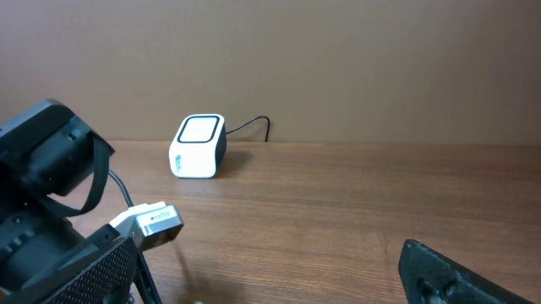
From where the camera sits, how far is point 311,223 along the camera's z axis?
0.379 meters

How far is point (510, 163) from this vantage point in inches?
19.14

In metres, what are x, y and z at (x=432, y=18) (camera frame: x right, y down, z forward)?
(0.290, -0.235, 0.478)

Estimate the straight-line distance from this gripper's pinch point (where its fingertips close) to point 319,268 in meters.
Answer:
0.244

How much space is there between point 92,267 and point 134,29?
25.05 inches

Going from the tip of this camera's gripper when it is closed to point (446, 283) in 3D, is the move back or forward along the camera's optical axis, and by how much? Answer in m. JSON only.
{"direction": "back", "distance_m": 0.024}

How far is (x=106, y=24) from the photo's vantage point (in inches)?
23.23

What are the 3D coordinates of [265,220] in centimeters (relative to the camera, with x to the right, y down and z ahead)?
(-0.4, 9.9, 39.0)

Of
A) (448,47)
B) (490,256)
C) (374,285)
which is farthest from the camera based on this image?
(448,47)

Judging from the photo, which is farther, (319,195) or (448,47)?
(448,47)

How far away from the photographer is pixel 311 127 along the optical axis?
2.001 feet

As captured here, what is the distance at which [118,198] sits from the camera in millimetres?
464

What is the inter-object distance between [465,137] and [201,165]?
532mm

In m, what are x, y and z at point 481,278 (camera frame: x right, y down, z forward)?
(0.052, 0.031, 0.066)

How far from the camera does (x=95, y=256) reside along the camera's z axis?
0.248 feet

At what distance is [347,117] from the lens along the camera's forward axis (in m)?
0.585

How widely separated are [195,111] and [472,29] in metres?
0.567

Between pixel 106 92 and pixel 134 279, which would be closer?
pixel 134 279

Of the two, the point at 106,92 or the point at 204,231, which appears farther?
the point at 106,92

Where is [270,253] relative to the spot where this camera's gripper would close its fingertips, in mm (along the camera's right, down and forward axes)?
(3, 91, 240)

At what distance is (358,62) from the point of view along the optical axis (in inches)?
20.94

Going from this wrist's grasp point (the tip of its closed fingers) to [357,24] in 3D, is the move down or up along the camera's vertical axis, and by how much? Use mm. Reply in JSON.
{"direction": "up", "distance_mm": 270}

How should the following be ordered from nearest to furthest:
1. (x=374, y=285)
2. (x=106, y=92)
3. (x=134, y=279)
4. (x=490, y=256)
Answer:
1. (x=134, y=279)
2. (x=374, y=285)
3. (x=490, y=256)
4. (x=106, y=92)

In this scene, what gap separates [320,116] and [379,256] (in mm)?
340

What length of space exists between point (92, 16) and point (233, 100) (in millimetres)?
354

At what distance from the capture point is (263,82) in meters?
0.584

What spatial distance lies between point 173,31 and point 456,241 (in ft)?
1.999
